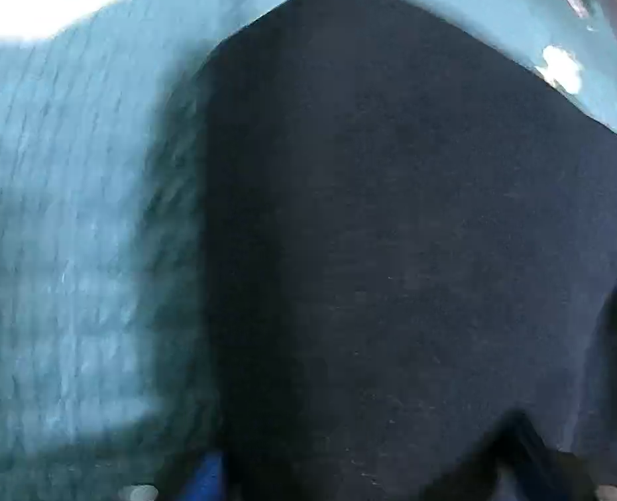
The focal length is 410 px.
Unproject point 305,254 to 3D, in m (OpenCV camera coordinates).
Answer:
(-0.001, 0.001, 0.092)

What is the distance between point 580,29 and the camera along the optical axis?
0.526 m

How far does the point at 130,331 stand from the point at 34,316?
31 millimetres

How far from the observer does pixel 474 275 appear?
10.4cm

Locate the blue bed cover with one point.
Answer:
(12, 276)

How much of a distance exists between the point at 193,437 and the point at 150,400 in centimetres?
1.8

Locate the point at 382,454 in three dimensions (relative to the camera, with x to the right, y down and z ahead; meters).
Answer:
(0.016, 0.048, 0.086)

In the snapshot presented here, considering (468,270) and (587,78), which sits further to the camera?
(587,78)

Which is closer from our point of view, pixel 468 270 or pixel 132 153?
pixel 468 270

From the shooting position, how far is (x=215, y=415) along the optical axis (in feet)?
0.391

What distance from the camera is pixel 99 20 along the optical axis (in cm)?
12.9

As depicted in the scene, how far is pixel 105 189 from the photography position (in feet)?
0.393

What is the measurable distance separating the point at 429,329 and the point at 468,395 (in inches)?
0.89

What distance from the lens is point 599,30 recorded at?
25.40 inches

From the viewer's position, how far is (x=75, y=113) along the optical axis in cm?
12.0

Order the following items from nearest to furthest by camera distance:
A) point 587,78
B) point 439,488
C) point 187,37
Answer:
point 439,488 → point 187,37 → point 587,78

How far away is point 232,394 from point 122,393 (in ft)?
0.123

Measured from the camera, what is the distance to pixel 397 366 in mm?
91
